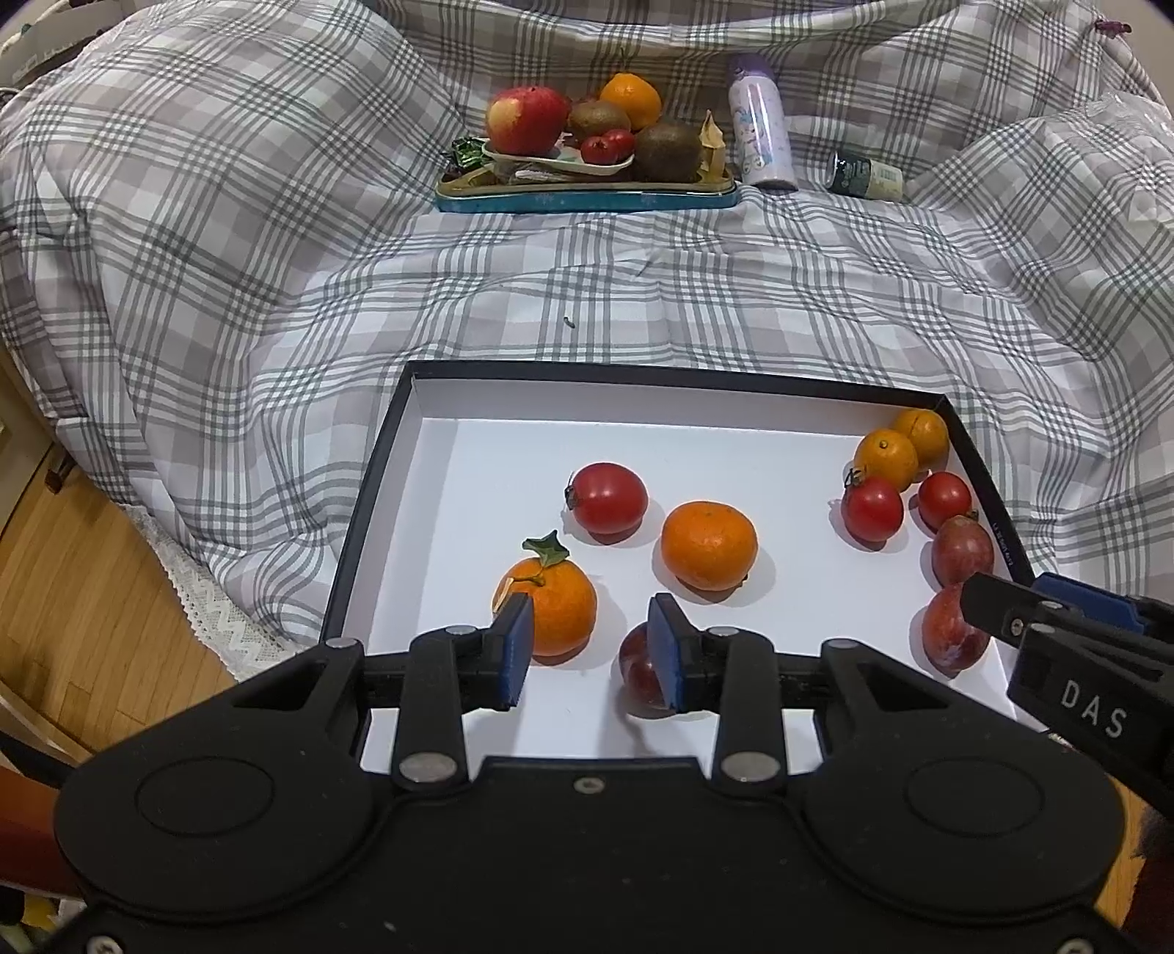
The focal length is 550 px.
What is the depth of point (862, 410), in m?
0.299
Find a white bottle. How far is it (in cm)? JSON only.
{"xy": [760, 124], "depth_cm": 50.0}
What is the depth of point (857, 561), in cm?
26.0
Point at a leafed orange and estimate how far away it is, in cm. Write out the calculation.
Position in the image: (555, 605)
Edge pixels: (516, 563), (588, 642)
Size in pixels = √((588 − 516)² + (642 − 563)²) = 107 px
Physical size ≈ 4.2 cm
Distance from the camera = focal length × physical size / size in pixels = 550 × 4.2 / 107 = 21.6 cm
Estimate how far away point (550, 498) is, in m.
0.278
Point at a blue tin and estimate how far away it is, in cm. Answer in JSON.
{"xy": [587, 195], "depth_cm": 46.5}
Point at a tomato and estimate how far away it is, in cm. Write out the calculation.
Position in the image: (610, 498)
Edge pixels: (577, 471), (637, 528)
Size in pixels = √((637 − 577)² + (528 − 471)²) = 83 px
Physical size ≈ 3.9 cm
Distance from the camera = focal length × physical size / size in pixels = 550 × 3.9 / 83 = 25.8 cm
